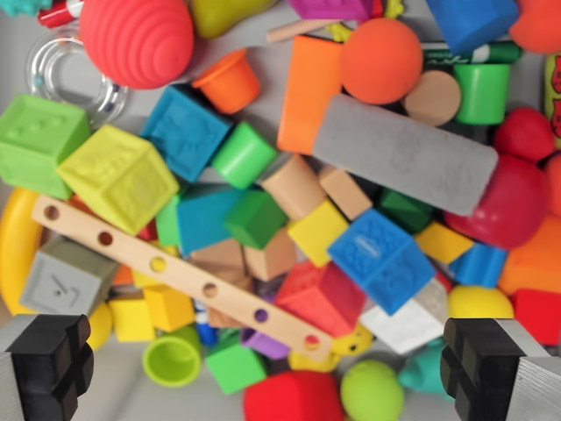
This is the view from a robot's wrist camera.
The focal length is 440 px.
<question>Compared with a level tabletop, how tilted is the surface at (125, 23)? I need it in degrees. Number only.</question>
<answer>9</answer>
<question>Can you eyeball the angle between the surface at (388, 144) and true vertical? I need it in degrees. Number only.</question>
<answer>77</answer>
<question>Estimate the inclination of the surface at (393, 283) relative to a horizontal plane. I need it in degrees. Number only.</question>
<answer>31</answer>
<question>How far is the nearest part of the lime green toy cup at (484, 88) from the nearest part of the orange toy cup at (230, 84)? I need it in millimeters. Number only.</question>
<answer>153</answer>
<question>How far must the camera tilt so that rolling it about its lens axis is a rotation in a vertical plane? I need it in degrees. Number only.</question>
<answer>74</answer>
